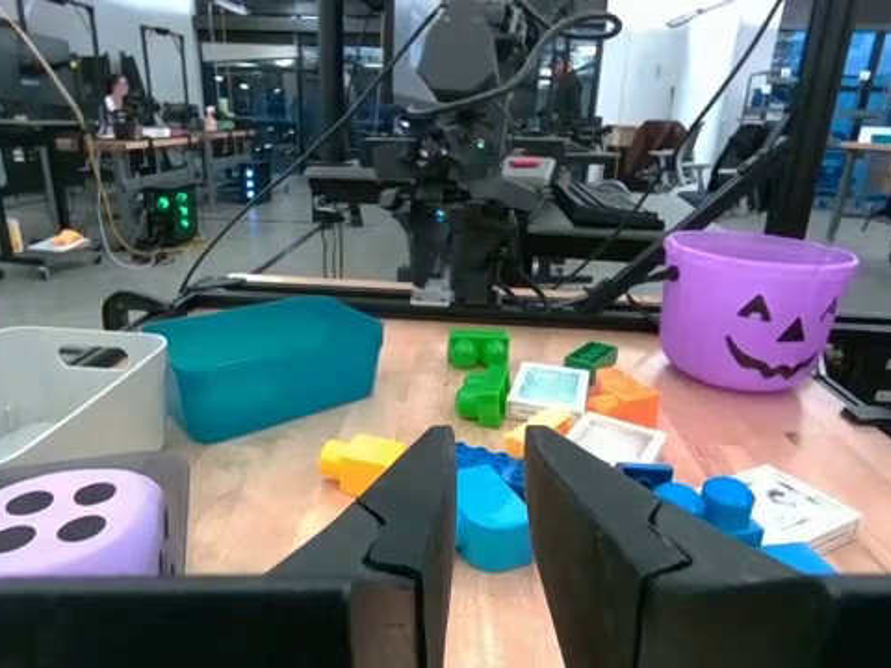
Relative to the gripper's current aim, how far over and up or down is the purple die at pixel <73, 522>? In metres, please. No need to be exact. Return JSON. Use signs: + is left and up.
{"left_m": 0.16, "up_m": -0.10}

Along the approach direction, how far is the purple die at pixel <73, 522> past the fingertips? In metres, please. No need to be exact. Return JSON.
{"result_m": 0.11}

